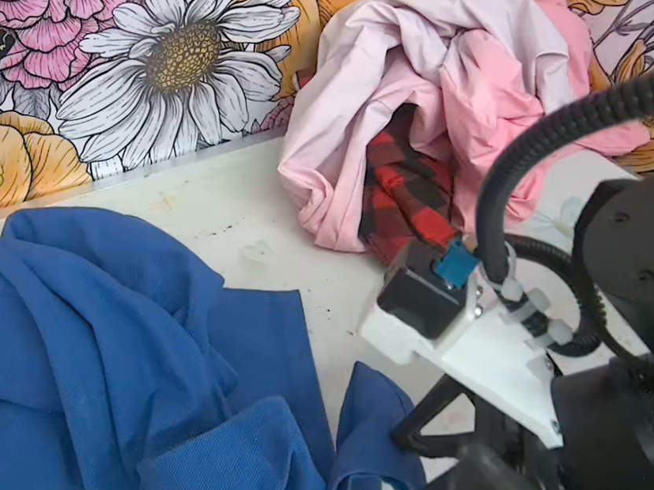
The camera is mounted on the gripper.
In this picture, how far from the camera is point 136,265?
Depth: 42.6 cm.
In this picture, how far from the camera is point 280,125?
Depth: 80.3 cm.
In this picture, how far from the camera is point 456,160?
Depth: 65.7 cm.
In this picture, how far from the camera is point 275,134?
Depth: 77.8 cm.
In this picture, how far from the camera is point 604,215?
Depth: 22.4 cm.
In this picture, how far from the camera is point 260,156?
Depth: 72.7 cm.
